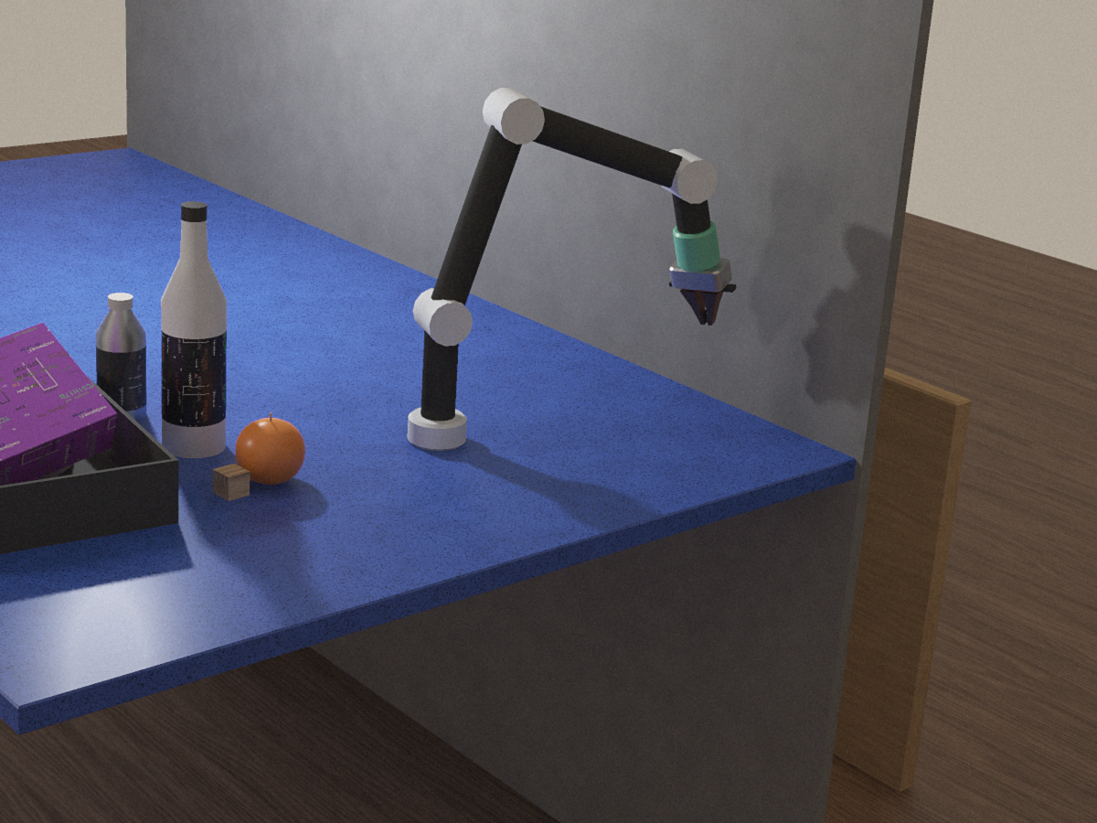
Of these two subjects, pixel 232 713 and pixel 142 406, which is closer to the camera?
pixel 142 406

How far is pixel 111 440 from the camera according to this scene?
2.194 m

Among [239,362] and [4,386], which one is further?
[239,362]

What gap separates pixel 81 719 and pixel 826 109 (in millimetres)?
1694

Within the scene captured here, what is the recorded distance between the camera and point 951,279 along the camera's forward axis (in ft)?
20.230

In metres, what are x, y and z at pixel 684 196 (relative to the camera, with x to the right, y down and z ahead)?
(0.167, -0.264, 2.380)

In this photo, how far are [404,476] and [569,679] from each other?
793mm

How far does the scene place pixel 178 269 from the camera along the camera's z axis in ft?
7.397

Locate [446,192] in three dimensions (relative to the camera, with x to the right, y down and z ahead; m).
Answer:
(-0.158, -0.339, 3.004)

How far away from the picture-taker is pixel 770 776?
2.683 m

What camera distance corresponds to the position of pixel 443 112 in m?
2.972

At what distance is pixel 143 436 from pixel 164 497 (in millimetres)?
97

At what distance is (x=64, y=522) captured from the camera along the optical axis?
2062 mm

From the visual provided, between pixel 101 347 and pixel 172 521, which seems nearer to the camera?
pixel 172 521

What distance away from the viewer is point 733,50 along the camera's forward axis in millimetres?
2487

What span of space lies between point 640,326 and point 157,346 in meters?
0.670

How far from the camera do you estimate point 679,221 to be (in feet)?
7.950

